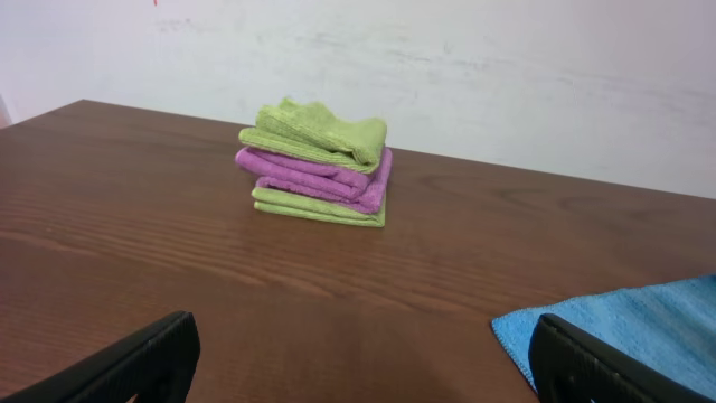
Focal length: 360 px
[request] Is the pixel column number of the sky-blue cloth at (x=655, y=319) higher than that of the image's centre column?
[reply] yes
[request] If only the left half of the picture were blacked out, would the sky-blue cloth at (x=655, y=319) be mostly blacked out too?
[reply] no
